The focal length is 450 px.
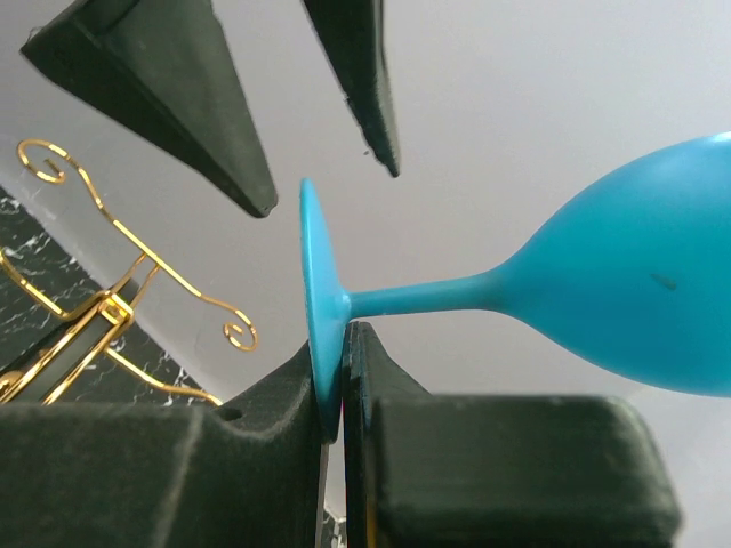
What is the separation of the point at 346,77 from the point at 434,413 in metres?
0.10

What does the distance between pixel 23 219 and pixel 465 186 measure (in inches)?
24.28

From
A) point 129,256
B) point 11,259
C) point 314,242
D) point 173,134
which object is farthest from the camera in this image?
point 129,256

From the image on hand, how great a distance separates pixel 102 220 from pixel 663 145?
0.79 m

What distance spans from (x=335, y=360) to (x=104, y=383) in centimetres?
58.9

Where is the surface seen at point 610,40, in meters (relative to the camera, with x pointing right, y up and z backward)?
(0.306, 0.298, -0.557)

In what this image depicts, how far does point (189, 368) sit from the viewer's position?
721mm

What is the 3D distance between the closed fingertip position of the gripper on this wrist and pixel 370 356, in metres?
0.04

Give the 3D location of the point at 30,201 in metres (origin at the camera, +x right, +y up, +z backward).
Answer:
(-0.484, 0.111, -0.640)

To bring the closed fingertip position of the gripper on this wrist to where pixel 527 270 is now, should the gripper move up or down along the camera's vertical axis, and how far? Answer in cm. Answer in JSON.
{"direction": "up", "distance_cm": 1.9}

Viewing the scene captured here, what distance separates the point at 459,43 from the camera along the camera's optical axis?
568mm

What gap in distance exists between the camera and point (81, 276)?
2.122 feet

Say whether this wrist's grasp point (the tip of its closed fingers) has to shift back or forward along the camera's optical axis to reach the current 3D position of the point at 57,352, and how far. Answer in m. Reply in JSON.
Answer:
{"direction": "forward", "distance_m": 0.075}

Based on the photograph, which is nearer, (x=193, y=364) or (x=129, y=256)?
(x=129, y=256)

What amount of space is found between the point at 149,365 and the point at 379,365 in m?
0.65

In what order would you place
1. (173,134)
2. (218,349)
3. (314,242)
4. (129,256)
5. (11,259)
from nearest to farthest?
(314,242) → (173,134) → (11,259) → (129,256) → (218,349)

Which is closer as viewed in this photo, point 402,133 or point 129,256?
point 402,133

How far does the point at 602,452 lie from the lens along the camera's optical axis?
3.2 cm

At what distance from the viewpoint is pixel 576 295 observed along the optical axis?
0.12 metres

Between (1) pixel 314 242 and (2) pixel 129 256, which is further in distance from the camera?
(2) pixel 129 256

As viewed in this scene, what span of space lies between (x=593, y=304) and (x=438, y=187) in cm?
53.1

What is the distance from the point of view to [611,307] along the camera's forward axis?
11.7 centimetres

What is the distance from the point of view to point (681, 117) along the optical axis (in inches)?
22.88

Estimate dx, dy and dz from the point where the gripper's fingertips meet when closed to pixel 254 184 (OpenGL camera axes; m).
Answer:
(-0.031, 0.050, -0.008)

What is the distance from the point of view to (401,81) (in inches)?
23.02

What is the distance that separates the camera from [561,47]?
1.847 ft

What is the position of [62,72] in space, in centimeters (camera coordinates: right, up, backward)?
(-8.2, 5.6, -12.0)
